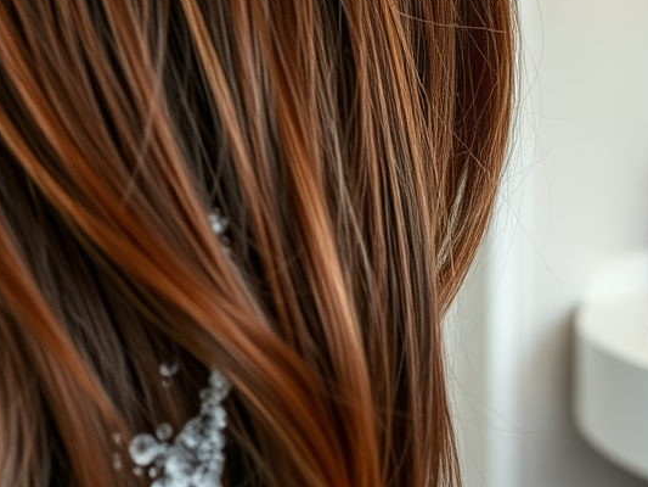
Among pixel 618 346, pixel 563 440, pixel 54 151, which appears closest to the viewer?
pixel 54 151

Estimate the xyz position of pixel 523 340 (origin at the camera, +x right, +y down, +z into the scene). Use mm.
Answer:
(321, 155, 2059)

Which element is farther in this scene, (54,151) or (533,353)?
(533,353)

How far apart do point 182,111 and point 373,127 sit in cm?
6

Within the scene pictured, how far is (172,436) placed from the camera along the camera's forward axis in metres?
0.41

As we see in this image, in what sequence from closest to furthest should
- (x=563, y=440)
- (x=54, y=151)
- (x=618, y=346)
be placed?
(x=54, y=151) → (x=618, y=346) → (x=563, y=440)

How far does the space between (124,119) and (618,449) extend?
1.56 m

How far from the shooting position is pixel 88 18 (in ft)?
1.18

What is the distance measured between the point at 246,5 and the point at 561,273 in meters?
1.76

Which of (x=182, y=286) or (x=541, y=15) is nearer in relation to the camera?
(x=182, y=286)

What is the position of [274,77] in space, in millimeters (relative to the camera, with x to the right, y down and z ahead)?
(-14, -48, 378)

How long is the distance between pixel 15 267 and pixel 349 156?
0.11 m

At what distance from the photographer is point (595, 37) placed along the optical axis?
2.07 meters

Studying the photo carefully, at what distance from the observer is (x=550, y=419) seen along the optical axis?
2117mm

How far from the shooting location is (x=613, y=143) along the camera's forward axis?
2.13 metres

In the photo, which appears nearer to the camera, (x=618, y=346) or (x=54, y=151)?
(x=54, y=151)

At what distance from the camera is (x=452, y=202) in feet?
1.62

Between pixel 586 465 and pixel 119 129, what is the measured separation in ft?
6.42

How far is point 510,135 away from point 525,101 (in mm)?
1301

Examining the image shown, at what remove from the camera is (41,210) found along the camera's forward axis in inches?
14.5

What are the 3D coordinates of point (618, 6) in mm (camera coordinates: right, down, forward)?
(478, -384, 2089)

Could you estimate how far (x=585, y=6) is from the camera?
6.71 ft

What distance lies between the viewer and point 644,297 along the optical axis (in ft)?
7.04
